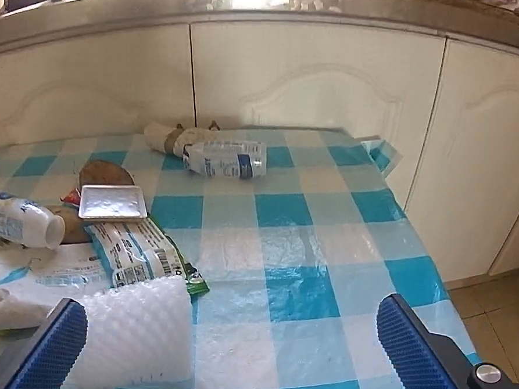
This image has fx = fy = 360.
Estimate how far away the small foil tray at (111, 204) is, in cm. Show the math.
Real span ~ 6.3 cm
Opposite edges: (79, 204), (145, 204)
Span in the image = 145 - 79 = 66 px
Distance from the camera = focal length * real span / span in the image = 360 * 6.3 / 66 = 34.4 cm
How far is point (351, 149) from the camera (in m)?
0.49
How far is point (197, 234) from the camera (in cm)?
34.5
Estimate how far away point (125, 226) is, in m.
0.32
